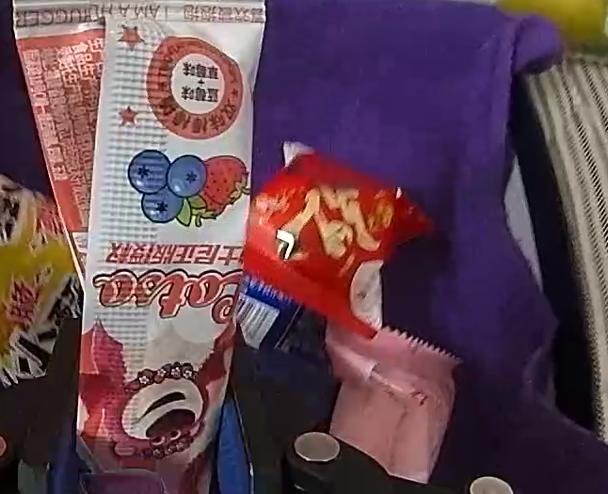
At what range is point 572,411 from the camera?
0.139m

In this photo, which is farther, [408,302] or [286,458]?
[408,302]

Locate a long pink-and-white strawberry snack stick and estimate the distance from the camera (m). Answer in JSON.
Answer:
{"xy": [171, 227], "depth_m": 0.079}

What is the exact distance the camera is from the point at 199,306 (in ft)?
0.275

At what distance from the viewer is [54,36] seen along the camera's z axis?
0.067 metres

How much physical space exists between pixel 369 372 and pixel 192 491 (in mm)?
49

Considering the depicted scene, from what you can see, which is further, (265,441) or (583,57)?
(583,57)

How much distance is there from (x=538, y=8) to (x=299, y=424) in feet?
0.595

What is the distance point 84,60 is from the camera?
0.069m

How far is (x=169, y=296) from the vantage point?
0.269 feet

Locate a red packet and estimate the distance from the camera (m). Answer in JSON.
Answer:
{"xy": [327, 246], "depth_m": 0.141}

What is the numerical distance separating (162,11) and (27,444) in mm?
64

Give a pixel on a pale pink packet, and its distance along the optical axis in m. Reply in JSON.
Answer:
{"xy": [392, 396], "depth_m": 0.127}

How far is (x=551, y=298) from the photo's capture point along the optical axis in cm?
16.2

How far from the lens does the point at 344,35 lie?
19.5 centimetres

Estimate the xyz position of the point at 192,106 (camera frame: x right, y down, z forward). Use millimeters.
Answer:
(-14, -19, 74)

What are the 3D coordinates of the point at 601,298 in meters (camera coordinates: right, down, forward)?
(0.109, 0.020, 0.190)

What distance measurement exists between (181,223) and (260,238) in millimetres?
63

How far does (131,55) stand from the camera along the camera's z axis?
0.229 feet
